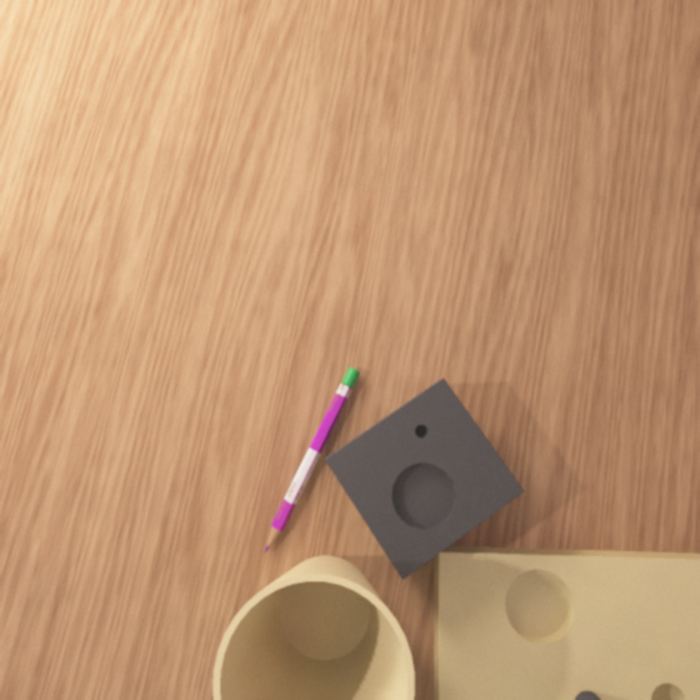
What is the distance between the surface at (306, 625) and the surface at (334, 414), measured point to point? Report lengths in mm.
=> Around 129 millimetres
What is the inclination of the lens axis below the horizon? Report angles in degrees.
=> Around 80°
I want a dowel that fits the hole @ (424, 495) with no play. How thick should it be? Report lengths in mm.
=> Around 37 millimetres
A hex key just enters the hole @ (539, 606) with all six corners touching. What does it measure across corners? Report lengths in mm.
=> Around 41 millimetres
